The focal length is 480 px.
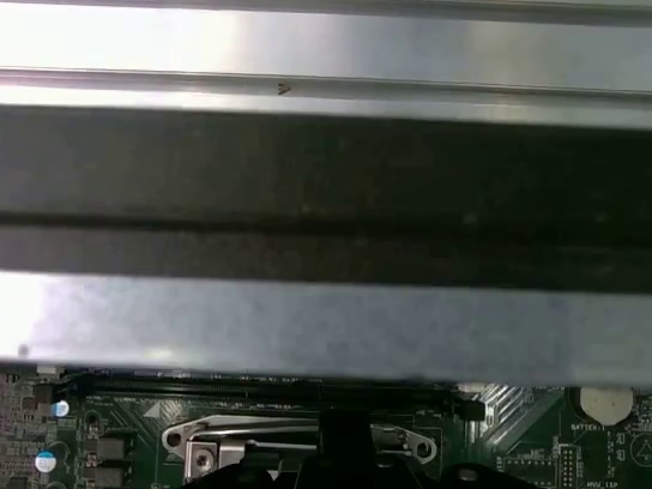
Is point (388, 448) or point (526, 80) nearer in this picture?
point (388, 448)

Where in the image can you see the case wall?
(317, 195)

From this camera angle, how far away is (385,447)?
17.6 centimetres

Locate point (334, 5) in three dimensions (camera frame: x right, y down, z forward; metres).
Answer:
(0.004, -0.109, 0.217)

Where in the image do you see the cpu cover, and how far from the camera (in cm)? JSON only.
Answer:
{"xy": [246, 441], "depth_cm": 17.5}

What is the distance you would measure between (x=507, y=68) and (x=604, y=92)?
4.4 cm

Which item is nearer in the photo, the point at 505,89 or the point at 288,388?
the point at 288,388

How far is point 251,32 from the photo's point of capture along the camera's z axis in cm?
21.5

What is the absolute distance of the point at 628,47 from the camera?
21.7 centimetres

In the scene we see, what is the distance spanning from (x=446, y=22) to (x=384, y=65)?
0.115 feet

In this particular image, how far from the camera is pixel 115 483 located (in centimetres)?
16.9

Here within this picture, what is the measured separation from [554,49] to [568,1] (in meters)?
0.023

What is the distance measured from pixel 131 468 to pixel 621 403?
0.184 metres

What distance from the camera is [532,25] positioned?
0.713 feet

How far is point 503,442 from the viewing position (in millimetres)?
180

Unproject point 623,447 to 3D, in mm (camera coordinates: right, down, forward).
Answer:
(113, 77, 181)

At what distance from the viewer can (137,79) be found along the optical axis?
21.4cm

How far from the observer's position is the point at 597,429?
7.14 inches
